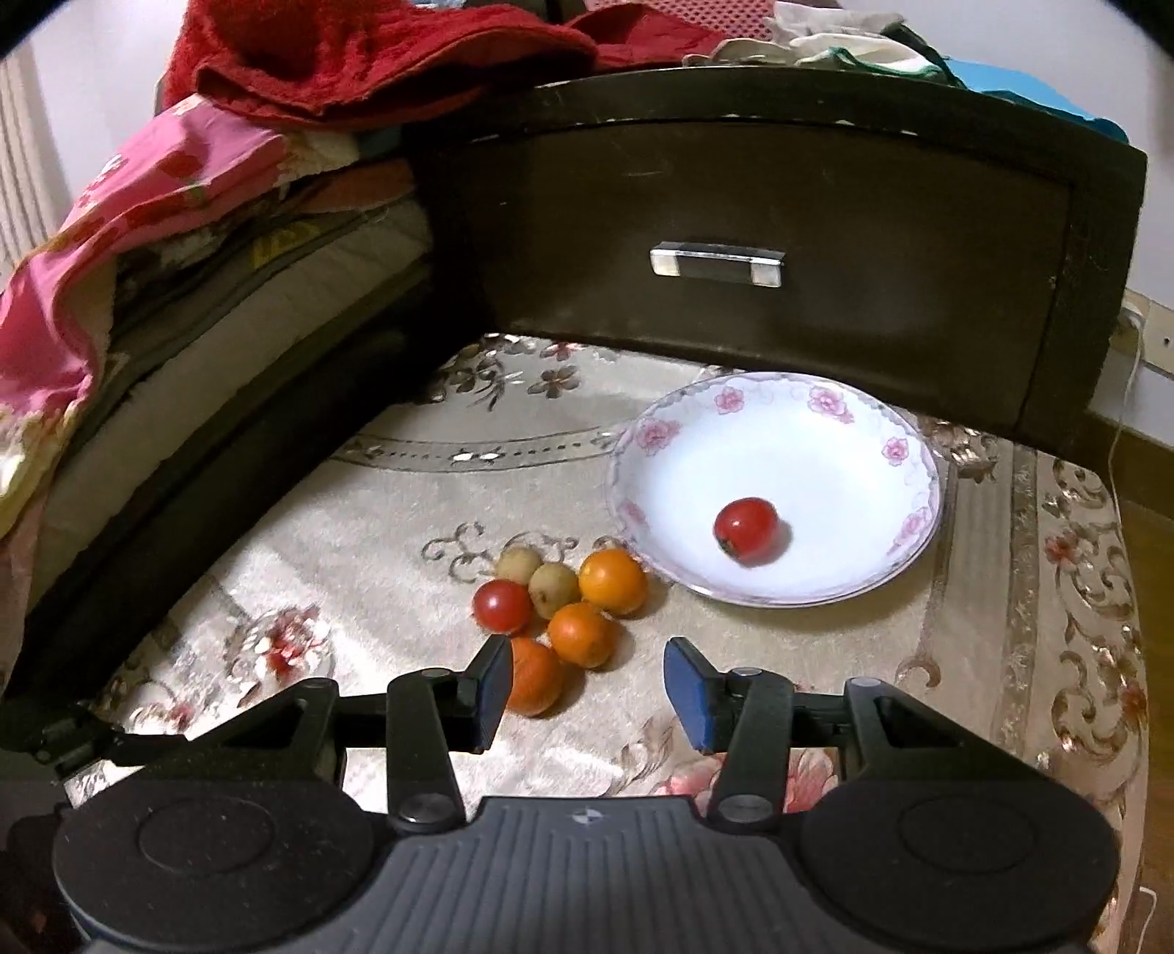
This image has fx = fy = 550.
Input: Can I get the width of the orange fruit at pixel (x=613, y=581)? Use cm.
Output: 3.4
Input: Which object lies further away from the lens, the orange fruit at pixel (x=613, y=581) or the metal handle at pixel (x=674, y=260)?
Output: metal handle
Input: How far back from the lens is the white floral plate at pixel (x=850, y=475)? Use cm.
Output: 29.5
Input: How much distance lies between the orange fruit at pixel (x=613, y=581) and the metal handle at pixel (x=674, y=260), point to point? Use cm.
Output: 22.6
